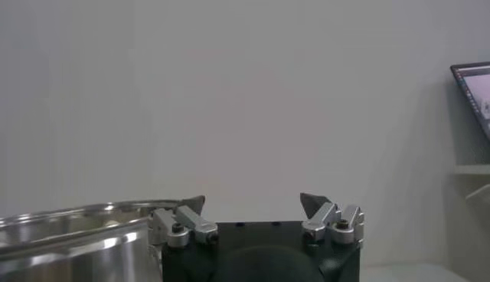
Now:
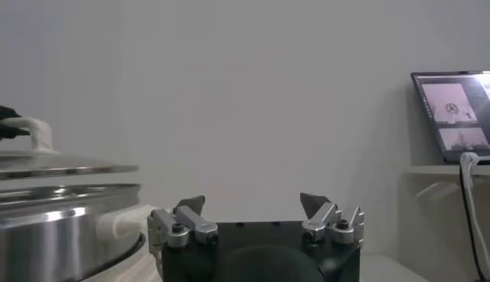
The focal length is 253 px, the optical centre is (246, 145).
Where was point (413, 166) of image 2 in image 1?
[459, 166]
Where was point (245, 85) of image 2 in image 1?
[273, 92]
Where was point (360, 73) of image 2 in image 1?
[393, 71]
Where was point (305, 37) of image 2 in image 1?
[332, 38]
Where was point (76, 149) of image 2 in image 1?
[115, 164]
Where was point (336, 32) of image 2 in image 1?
[364, 30]
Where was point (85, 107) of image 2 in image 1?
[120, 124]
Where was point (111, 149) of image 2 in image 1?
[146, 163]
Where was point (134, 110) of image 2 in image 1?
[166, 124]
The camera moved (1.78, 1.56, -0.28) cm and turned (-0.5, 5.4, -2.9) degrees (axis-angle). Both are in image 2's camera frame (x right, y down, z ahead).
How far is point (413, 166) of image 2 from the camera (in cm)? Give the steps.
Same point in image 1: (459, 166)
Lens distortion: small
Without the rotation = (459, 166) rotated by (0.5, -5.4, 2.9) degrees = (420, 172)
Shift in x = 420 - 413 = 7 px, too small to triangulate
Estimated depth: about 63.8 cm
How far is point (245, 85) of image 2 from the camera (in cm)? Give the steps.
Same point in image 1: (273, 92)
Lens distortion: small
Without the rotation = (273, 92) rotated by (0.5, -5.4, 2.9) degrees = (252, 91)
Shift in x = 252 - 245 = 7 px, too small to triangulate
Estimated depth: about 66.4 cm
